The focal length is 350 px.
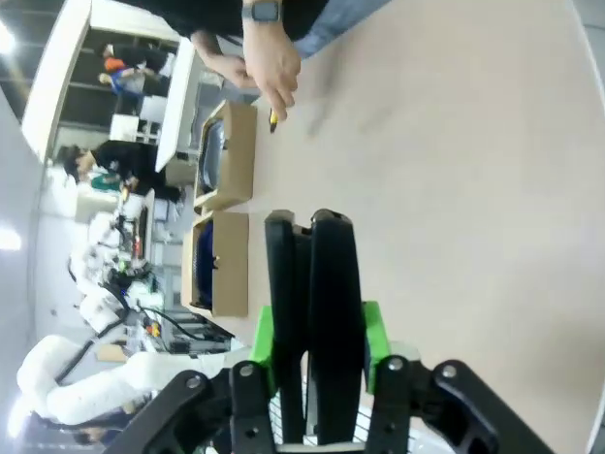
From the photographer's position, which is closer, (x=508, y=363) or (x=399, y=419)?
(x=399, y=419)

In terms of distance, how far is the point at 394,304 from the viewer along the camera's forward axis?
1.375 ft

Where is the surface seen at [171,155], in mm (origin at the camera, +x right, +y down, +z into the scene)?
(-767, -419, 1912)

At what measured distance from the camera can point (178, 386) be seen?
9.7 centimetres

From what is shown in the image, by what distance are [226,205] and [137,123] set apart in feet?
16.649

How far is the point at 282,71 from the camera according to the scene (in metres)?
0.501

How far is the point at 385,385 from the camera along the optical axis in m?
0.097

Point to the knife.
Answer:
(273, 117)

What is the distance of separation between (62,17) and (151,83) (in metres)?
2.467

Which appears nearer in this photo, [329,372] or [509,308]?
[329,372]

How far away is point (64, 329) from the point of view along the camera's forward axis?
4954 mm

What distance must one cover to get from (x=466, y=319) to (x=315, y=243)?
0.913ft

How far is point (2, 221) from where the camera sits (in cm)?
321.5

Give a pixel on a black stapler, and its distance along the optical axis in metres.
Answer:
(316, 276), 0.126 metres

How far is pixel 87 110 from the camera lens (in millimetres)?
5091

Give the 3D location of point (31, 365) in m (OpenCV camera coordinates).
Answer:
(-0.773, 0.388, 0.720)

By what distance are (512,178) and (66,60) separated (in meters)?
6.552

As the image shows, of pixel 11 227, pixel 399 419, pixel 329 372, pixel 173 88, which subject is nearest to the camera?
pixel 399 419

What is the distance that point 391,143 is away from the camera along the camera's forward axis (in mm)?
446

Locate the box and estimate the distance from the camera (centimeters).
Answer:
[235, 268], 77.0 centimeters
